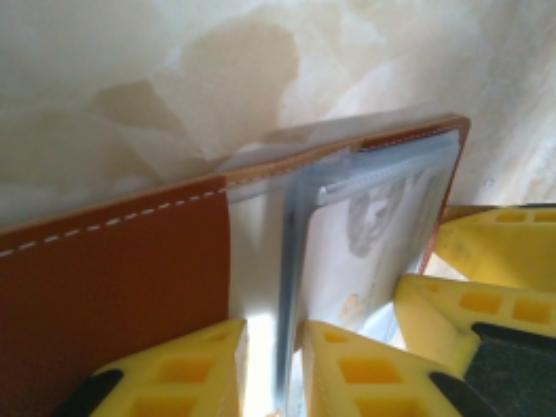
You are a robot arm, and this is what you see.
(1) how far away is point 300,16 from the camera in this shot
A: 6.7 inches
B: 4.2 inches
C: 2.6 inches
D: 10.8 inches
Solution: C: 2.6 inches
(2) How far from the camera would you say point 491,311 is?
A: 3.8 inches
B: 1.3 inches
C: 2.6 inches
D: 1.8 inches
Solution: A: 3.8 inches
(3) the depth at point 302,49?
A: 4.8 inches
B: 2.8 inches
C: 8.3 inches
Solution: B: 2.8 inches
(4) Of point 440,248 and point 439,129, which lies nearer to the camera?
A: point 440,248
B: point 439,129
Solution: B: point 439,129
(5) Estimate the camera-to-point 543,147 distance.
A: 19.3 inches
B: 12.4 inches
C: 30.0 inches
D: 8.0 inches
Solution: D: 8.0 inches
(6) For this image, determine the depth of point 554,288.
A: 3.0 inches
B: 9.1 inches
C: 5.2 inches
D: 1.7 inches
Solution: C: 5.2 inches
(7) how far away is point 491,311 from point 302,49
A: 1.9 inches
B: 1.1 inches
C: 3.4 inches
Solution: C: 3.4 inches
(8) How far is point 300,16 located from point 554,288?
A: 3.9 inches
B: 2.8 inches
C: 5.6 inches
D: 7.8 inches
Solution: C: 5.6 inches
